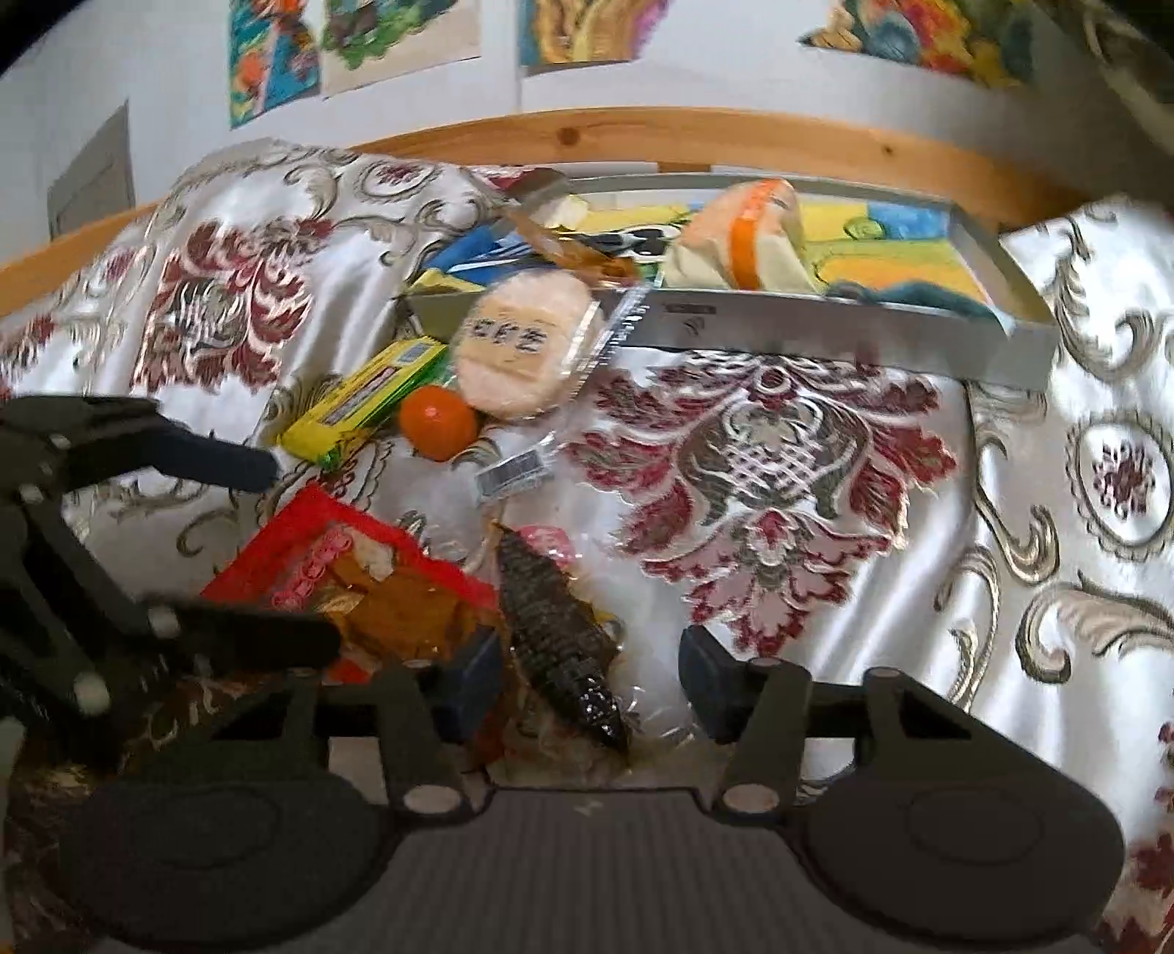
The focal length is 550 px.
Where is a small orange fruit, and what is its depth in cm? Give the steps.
Location: (438, 423)
Edge pixels: (409, 443), (463, 401)
Apparent span = √((463 − 409)² + (443 − 401)²) = 68 px
Actual span ≈ 3.0 cm
Depth = focal length × actual span / apparent span = 550 × 3.0 / 68 = 24.3 cm
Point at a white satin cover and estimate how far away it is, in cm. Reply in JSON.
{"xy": [844, 587], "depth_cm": 16.5}
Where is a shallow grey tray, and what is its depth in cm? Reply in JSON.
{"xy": [844, 330], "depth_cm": 21.3}
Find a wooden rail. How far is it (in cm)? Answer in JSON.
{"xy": [660, 139], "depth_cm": 39.0}
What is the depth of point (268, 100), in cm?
52.9
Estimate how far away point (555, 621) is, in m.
0.141
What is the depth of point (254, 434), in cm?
25.0
